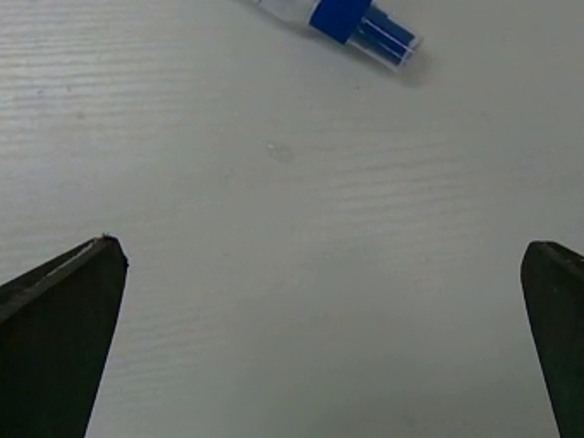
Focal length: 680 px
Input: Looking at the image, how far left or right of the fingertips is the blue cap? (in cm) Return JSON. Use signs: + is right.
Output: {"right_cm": 1.0}
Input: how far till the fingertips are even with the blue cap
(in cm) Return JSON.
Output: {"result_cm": 12.1}
